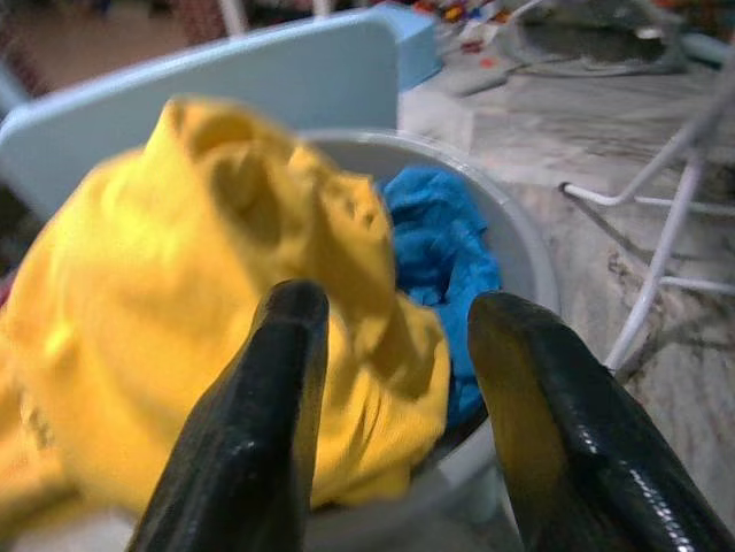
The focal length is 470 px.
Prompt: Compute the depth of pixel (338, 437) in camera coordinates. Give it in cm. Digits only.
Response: 18

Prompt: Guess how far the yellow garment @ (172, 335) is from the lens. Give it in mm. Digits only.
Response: 172

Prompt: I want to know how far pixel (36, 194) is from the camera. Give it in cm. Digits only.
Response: 40

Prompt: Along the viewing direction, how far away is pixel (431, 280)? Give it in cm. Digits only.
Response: 38

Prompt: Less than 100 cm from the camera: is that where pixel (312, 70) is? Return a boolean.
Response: True

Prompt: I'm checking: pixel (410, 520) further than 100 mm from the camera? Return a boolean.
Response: True

